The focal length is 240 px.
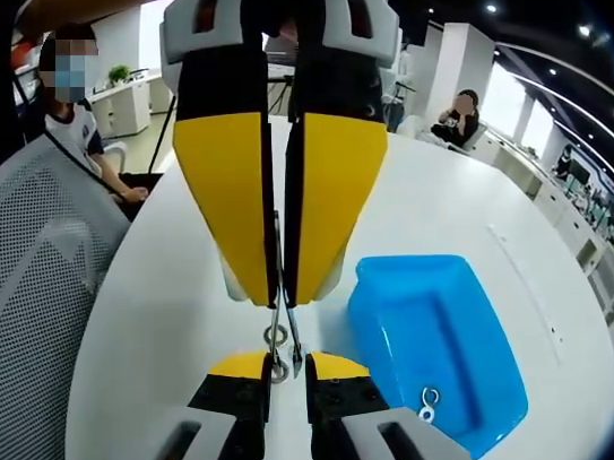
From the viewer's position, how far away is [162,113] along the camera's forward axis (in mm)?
3040

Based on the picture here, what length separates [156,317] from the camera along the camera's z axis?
15.8cm

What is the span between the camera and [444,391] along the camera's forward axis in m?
0.141

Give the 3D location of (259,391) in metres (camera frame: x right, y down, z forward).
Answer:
(-0.015, 0.055, 0.067)

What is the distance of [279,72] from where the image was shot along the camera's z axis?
2.108ft

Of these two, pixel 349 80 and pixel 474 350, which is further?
pixel 474 350

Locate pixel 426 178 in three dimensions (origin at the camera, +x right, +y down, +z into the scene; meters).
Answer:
(0.257, -0.114, 0.459)

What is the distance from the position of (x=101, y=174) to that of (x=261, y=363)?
84.4 centimetres

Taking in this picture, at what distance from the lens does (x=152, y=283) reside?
181mm

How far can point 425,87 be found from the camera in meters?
3.274

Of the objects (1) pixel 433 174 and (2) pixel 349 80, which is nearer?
(2) pixel 349 80

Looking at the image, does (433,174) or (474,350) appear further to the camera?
(433,174)

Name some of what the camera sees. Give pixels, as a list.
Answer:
- thin tweezers (275, 322)

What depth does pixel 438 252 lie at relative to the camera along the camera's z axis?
0.280 m

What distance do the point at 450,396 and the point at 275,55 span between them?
988 millimetres

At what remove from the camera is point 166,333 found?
0.492 feet

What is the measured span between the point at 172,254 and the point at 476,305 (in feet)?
0.960

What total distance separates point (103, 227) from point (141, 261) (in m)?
0.071
